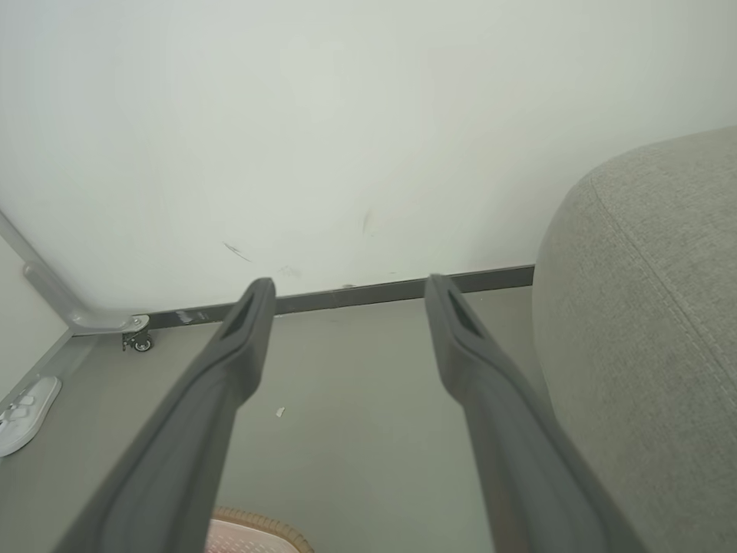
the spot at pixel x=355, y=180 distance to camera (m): 0.593
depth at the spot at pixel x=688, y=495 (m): 0.189
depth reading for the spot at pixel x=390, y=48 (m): 0.469
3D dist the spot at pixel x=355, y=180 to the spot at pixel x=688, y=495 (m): 0.508
